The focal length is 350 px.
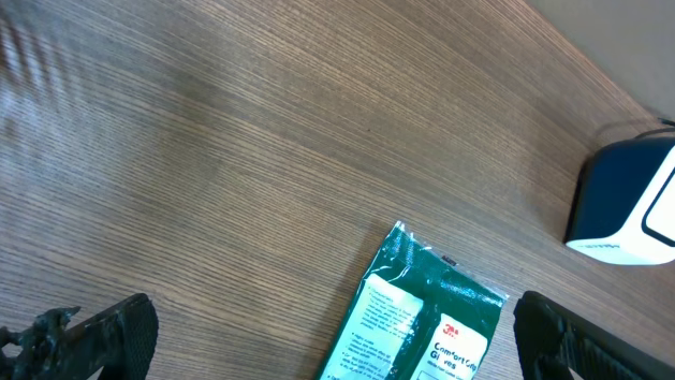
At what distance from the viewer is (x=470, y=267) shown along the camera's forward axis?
1.037ft

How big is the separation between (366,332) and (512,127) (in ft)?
0.788

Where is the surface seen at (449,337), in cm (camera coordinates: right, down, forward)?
(9.1, 12.0, 28.2)

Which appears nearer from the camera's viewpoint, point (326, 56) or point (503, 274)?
point (326, 56)

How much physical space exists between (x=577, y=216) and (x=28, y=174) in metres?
0.458

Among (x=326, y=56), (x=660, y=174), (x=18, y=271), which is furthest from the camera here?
(x=660, y=174)

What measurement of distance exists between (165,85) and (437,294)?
256 millimetres

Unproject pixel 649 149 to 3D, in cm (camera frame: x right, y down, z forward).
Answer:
(28.4, -3.7, 31.3)

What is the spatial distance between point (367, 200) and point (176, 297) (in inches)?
6.02

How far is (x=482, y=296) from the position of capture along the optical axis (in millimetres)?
303

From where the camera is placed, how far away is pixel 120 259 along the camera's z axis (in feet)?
0.706

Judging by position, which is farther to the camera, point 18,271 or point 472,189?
point 472,189

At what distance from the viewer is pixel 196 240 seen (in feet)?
0.761

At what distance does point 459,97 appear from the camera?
12.53 inches

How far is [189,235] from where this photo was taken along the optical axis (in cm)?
23.0

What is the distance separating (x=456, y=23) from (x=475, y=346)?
11.32 inches

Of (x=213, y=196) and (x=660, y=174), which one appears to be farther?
(x=660, y=174)

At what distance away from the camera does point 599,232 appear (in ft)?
1.075

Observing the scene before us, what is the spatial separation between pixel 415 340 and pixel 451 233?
9.6 cm

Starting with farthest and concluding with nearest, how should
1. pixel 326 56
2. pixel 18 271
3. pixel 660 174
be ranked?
pixel 660 174
pixel 326 56
pixel 18 271

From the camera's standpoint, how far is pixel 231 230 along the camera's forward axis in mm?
240

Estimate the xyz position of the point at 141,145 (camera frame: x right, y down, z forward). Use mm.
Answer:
(-126, -28, 222)

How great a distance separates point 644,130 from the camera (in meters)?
0.423
